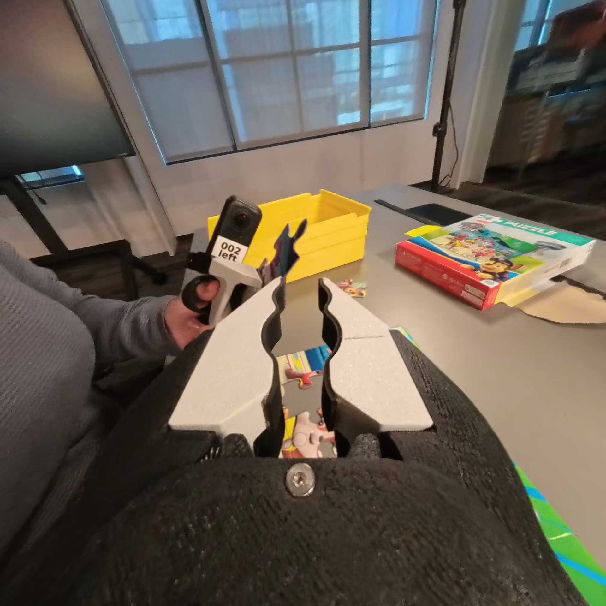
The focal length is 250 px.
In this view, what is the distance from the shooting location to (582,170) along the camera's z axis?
2776 mm

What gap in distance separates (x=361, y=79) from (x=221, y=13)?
55.63 inches

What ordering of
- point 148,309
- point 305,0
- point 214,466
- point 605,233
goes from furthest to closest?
point 305,0 → point 605,233 → point 148,309 → point 214,466

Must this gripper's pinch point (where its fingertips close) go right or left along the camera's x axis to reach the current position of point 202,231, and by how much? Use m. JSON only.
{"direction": "left", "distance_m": 0.319}

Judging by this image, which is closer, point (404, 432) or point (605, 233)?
point (404, 432)

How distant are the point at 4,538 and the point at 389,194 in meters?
1.001

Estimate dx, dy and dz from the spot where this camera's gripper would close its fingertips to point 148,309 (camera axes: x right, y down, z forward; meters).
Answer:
(-0.198, 0.021, 0.174)

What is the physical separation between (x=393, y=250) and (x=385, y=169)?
3.140 m

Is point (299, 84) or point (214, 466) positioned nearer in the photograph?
point (214, 466)

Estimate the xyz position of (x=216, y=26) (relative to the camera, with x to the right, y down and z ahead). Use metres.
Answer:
(-0.742, -2.379, 2.186)

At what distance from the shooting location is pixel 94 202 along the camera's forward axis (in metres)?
2.459

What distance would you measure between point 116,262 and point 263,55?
7.634ft

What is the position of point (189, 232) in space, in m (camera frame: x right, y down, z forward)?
(-1.297, -0.806, 2.906)

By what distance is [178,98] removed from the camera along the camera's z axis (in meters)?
2.342

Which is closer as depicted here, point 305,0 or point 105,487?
point 105,487

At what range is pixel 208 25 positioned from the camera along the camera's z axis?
2167 millimetres

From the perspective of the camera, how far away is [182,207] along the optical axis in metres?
2.746

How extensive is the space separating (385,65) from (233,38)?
1547mm

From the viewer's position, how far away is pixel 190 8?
6.862 ft

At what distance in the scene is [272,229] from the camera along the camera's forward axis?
1.998 ft

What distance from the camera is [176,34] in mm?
2142

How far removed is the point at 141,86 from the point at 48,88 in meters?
1.586

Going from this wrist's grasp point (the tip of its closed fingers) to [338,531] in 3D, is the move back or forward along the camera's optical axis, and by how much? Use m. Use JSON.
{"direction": "back", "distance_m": 0.110}

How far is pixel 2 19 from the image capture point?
0.941 metres

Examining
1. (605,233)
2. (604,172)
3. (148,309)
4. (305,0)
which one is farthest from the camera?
(604,172)

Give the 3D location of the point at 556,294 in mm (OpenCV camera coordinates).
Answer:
(353, -13, 354)

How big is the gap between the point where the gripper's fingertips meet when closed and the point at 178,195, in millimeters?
3060
